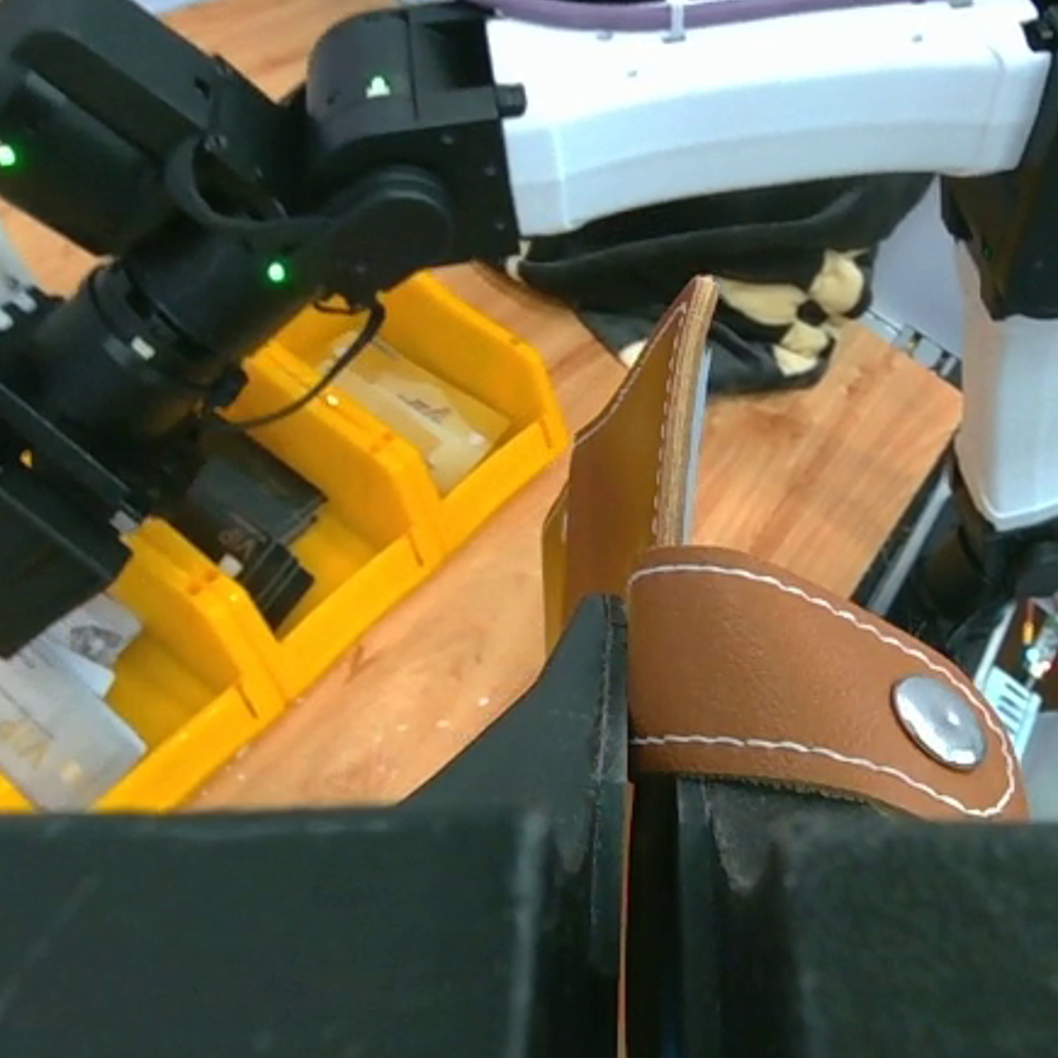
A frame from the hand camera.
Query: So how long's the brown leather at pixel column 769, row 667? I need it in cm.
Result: around 3.3 cm
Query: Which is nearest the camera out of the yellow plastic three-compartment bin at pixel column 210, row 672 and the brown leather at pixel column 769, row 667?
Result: the brown leather
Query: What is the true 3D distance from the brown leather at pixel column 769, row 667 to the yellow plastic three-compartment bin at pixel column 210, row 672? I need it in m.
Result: around 0.484 m
